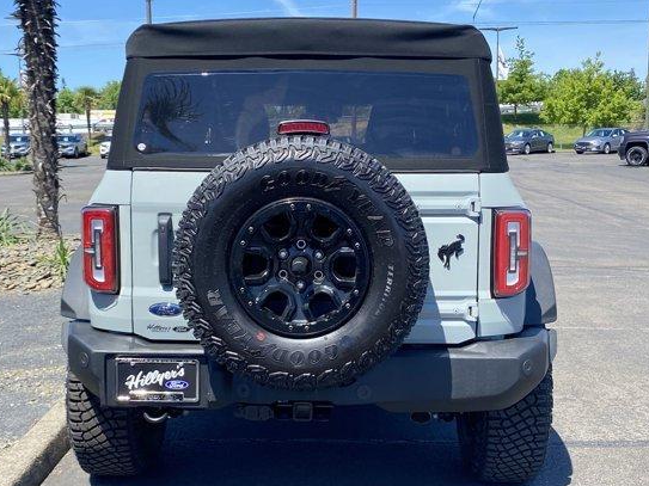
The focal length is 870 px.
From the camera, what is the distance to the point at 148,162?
3.75 m

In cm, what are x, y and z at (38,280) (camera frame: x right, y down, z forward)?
(-292, 38, 884)

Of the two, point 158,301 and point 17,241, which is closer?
point 158,301

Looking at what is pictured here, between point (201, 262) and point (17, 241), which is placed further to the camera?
point (17, 241)

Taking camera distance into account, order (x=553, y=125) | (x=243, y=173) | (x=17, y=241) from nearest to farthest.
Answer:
1. (x=243, y=173)
2. (x=17, y=241)
3. (x=553, y=125)

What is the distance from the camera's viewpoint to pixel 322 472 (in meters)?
4.51

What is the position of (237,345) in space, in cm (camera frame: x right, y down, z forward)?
(-33, 39, 330)

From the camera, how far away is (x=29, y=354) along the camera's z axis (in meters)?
6.33

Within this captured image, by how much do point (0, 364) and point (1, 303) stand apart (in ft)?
7.37

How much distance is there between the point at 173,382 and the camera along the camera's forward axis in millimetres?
3575

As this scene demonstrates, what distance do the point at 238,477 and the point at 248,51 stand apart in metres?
2.12

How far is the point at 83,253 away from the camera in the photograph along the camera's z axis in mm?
3816

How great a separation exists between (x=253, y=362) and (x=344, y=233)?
0.60 metres

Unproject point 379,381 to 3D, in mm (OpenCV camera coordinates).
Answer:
(225, 567, 3556)

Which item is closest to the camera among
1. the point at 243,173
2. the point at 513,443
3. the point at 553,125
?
the point at 243,173

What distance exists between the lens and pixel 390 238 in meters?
3.28

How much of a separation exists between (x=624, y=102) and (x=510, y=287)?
61200 millimetres

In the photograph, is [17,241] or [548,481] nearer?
[548,481]

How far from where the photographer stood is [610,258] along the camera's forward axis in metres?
12.0

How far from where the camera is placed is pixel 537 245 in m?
4.67

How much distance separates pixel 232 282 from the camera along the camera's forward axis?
10.9 feet

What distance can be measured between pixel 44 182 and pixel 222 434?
244 inches

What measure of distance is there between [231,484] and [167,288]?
1.20m
